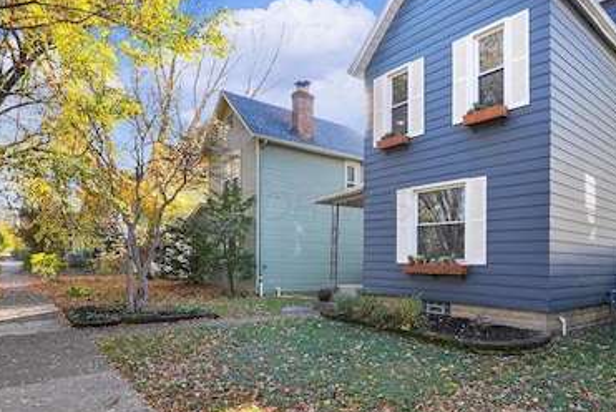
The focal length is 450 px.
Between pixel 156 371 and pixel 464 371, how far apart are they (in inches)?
154

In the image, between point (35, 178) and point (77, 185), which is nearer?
point (35, 178)

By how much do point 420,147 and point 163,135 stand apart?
5.48m

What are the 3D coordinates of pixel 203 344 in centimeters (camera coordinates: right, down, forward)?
(-167, 221, 723)

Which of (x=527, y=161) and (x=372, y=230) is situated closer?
(x=527, y=161)

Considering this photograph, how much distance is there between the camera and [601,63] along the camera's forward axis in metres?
9.04

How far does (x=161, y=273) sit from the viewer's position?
703 inches

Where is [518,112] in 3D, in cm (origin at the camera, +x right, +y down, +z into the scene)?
(361, -160, 773)

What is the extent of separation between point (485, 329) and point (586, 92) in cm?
485

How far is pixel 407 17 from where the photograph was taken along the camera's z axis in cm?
1014

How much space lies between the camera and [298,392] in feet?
16.1

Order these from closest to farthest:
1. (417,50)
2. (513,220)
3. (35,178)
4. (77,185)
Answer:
(35,178), (77,185), (513,220), (417,50)

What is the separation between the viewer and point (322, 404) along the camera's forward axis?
4.57 meters

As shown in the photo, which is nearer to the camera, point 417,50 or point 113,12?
point 113,12

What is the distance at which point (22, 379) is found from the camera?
18.2ft

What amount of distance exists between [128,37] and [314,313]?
7.05 metres

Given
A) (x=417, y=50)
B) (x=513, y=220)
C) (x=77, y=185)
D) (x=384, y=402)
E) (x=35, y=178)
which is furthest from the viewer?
(x=417, y=50)

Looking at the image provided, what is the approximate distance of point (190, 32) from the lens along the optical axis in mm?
6168

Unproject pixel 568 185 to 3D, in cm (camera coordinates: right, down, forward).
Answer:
(448, -36, 778)

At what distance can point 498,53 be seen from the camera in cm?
829

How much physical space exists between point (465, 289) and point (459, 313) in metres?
0.51

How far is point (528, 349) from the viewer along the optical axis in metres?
6.60

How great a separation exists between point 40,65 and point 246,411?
5.50 metres
